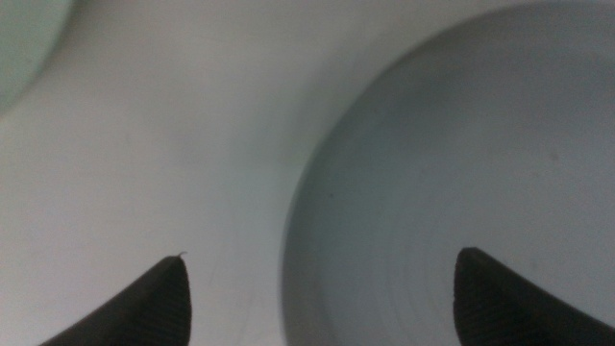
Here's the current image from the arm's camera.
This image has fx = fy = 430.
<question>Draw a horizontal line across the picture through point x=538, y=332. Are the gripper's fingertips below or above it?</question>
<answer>above</answer>
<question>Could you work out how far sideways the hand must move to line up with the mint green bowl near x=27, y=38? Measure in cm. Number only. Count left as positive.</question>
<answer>9.8</answer>
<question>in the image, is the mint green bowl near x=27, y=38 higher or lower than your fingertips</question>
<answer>higher</answer>
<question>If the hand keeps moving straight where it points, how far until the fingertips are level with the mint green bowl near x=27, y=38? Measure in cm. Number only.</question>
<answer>5.3</answer>
